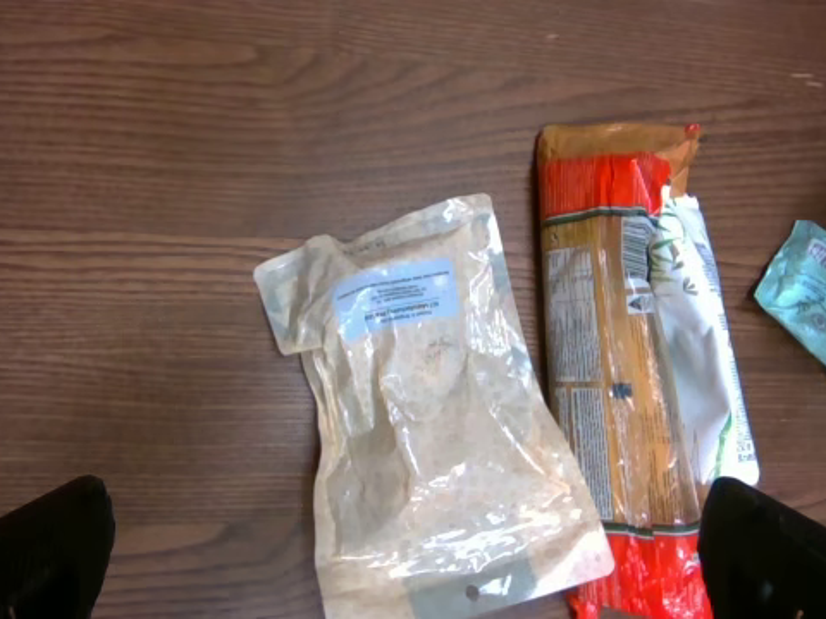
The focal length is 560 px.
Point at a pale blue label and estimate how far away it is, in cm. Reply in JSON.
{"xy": [403, 293], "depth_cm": 31.2}
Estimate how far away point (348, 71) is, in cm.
35.8
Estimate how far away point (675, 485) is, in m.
0.304
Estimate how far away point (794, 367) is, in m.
0.392
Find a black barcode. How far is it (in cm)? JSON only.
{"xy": [637, 224], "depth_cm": 31.3}
